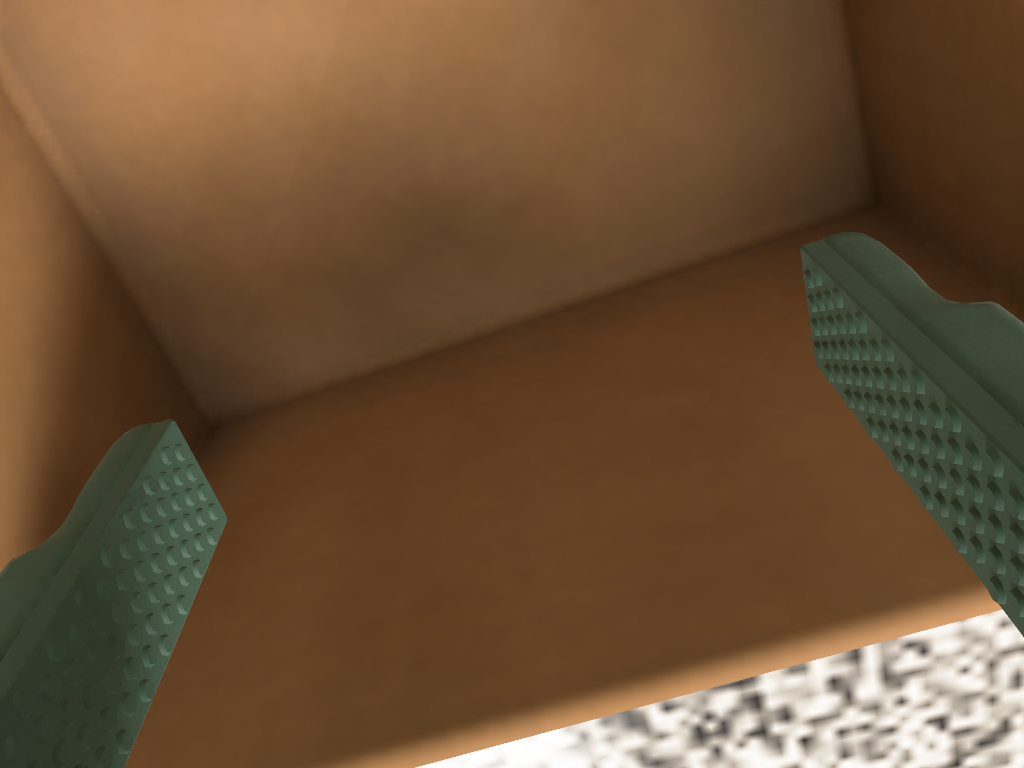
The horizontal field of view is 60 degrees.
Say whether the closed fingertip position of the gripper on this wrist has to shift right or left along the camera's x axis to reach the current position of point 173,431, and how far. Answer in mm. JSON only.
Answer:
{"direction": "left", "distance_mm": 53}

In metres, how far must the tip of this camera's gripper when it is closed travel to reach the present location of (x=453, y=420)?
0.117

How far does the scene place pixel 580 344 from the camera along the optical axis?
27.5 cm

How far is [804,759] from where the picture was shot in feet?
1.425

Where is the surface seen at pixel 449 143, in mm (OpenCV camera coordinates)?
(-20, -76, 279)

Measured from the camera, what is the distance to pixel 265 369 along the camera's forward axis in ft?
1.031

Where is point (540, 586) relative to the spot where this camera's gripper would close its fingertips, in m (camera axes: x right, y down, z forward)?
(0.009, 0.042, 0.040)

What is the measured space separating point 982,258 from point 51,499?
24.6 cm

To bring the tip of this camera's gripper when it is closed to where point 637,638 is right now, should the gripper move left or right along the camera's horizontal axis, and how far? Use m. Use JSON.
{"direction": "right", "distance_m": 0.026}

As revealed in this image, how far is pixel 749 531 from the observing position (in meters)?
0.178

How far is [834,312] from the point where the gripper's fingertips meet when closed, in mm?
54

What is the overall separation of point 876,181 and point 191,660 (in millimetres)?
243

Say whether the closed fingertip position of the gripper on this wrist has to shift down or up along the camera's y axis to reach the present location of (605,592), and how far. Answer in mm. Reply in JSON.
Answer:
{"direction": "down", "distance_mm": 41}

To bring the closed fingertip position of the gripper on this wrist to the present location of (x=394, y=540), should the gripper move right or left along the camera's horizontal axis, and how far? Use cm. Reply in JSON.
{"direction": "left", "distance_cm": 2.6}

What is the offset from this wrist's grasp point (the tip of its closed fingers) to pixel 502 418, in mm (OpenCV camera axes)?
(0, 9, 106)

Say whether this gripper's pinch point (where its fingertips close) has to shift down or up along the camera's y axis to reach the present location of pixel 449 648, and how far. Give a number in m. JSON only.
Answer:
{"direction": "down", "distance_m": 0.053}

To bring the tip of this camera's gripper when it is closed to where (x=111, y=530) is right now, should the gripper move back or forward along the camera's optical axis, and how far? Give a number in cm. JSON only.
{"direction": "back", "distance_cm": 2.5}

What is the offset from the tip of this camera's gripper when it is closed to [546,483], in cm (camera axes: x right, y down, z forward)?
(1.2, 2.3, 7.1)

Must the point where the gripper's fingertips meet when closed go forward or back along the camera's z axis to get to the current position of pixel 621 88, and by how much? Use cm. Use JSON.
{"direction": "forward", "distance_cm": 12.6}

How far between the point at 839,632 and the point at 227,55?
23.0 cm
